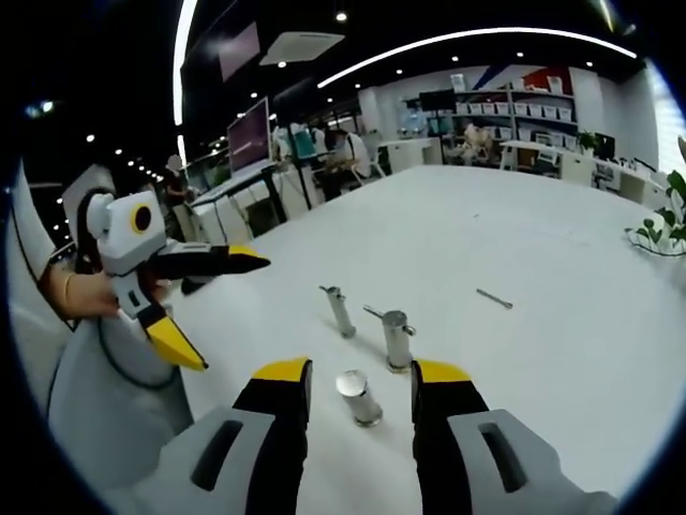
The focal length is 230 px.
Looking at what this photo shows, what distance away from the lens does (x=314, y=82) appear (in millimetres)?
1431

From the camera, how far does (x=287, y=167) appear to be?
6.904 ft

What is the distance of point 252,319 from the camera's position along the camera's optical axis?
298 millimetres

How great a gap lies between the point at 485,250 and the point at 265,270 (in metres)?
0.397

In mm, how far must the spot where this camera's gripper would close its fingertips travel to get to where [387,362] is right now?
87

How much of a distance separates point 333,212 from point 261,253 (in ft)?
0.781

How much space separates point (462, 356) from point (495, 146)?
5.267 m

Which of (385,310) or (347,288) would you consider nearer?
(385,310)

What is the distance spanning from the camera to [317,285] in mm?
338

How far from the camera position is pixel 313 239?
0.496 meters

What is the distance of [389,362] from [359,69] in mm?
6489

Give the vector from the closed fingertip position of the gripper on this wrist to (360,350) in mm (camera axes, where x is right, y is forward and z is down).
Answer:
(2, 97, 29)

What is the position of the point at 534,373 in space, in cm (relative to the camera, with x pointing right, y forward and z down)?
(16.4, 14.0, 10.2)

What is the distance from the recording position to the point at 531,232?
33.5 cm

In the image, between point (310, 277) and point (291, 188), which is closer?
point (310, 277)

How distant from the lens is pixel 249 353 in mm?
241

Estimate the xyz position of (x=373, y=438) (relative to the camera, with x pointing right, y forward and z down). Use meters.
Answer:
(0.015, 0.139, 0.139)

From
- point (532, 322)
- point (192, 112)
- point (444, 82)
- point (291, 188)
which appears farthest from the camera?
point (444, 82)

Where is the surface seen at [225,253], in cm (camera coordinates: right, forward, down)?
(-13.6, 21.2, -0.9)

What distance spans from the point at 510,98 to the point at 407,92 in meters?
2.652

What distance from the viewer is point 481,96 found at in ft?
11.140

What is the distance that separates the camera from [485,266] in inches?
11.40

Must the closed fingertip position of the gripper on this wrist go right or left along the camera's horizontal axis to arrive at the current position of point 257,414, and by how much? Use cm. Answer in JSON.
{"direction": "left", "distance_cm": 3.6}

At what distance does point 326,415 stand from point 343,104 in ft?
22.029

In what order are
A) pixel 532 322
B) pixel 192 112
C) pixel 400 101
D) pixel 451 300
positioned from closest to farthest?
pixel 532 322, pixel 451 300, pixel 192 112, pixel 400 101

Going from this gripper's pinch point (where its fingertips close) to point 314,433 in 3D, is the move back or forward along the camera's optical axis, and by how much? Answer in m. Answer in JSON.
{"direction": "forward", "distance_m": 0.024}

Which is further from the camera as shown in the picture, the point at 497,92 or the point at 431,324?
the point at 497,92
